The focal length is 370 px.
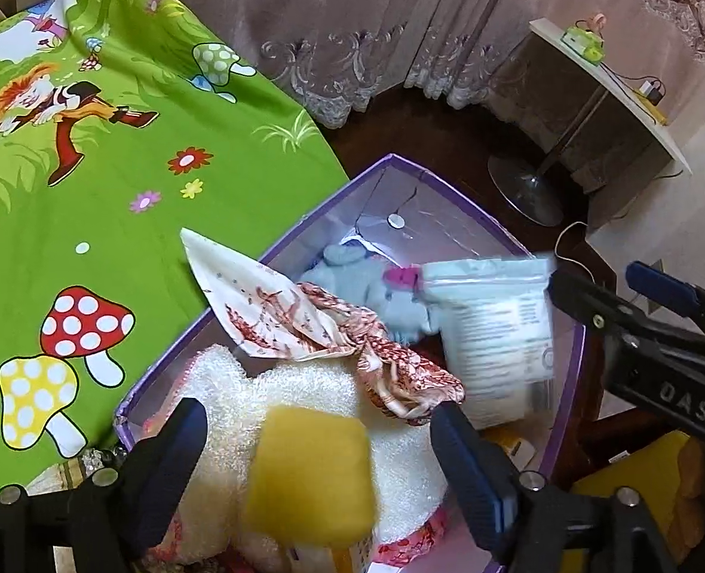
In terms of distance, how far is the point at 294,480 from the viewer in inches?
5.35

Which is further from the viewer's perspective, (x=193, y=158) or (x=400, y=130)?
(x=400, y=130)

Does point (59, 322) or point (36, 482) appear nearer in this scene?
point (36, 482)

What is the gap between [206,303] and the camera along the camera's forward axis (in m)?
0.20

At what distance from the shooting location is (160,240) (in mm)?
214

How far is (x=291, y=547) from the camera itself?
0.13m

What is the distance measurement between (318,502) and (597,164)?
190.2cm

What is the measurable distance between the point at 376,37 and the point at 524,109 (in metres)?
0.97

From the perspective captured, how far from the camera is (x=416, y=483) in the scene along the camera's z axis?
0.21m

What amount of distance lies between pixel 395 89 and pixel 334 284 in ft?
5.08

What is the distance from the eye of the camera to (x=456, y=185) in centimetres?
133.7

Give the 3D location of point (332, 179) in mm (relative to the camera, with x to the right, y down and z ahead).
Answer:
(-15, -85, 284)

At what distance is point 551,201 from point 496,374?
1.53 m

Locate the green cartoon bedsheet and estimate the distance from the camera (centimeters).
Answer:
(25, 227), 18.4 centimeters

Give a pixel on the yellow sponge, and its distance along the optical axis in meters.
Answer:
(312, 475), 0.137 meters

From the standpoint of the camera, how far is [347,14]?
29.20 inches

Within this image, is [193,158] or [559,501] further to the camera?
[193,158]

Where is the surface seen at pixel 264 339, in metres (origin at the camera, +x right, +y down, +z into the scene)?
(-0.049, 0.029, 0.199)

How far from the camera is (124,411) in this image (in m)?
0.15

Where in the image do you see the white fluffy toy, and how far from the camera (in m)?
(228,388), 0.163 m
